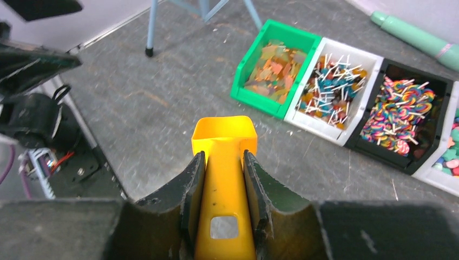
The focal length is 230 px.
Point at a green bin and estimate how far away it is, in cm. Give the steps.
Position in the image: (299, 39)
Endpoints: (254, 106), (292, 26)
Apparent size = sqrt((292 - 254)^2 + (106 - 26)^2) = 89 px
Actual size: about 18.5 cm
Distance = focal length * actual size / apparent size = 230 * 18.5 / 89 = 47.8 cm
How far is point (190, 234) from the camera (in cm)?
7.8
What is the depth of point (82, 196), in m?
0.459
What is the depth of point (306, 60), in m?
0.450
